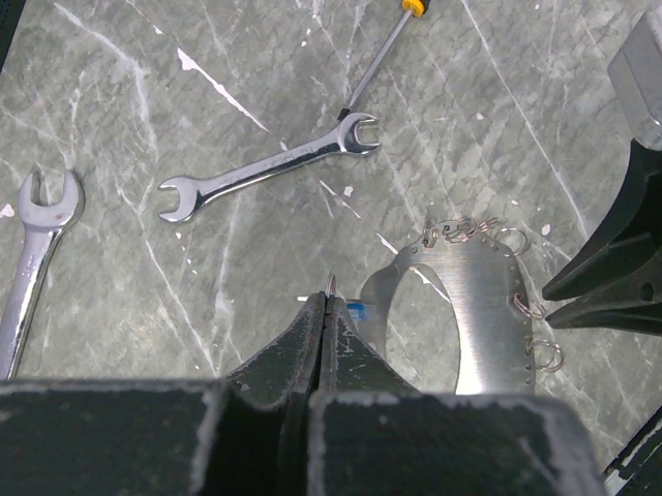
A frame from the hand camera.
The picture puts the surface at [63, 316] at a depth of 330 millimeters.
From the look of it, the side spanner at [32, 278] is 330 millimeters from the camera.
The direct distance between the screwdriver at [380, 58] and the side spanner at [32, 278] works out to 302 millimeters.
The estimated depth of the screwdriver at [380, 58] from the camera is 331 millimeters.
